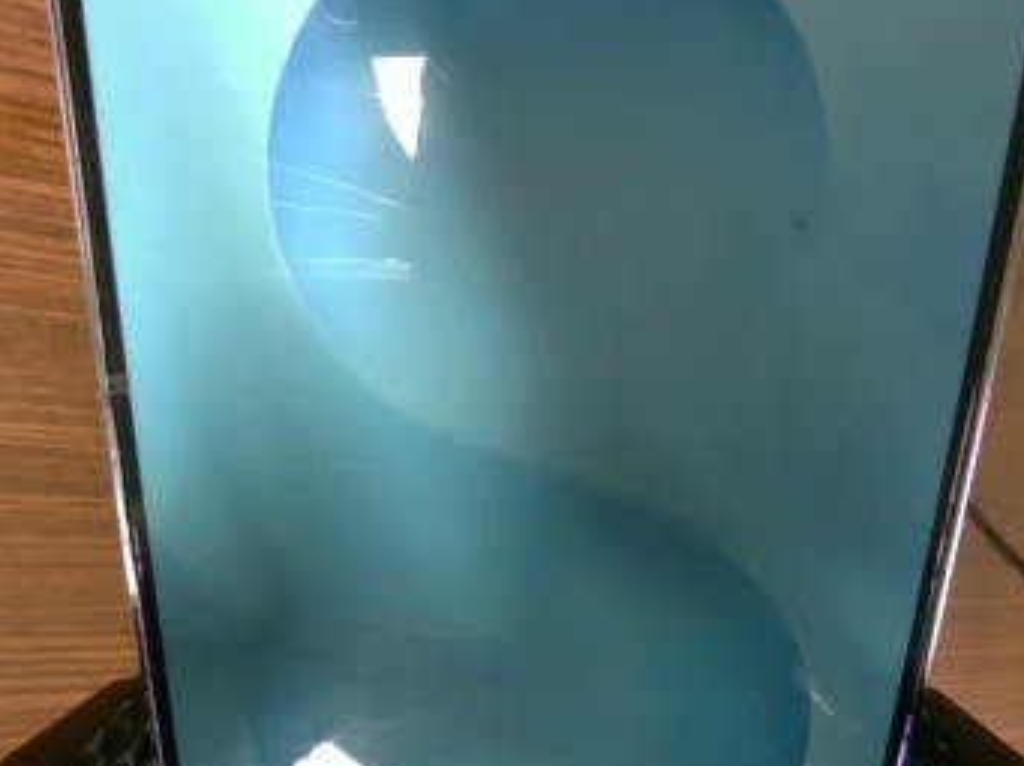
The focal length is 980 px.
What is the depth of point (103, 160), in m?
0.071
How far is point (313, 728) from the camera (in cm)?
8.9
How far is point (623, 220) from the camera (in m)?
0.071
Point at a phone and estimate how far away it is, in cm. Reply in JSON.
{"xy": [548, 121], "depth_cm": 6.9}
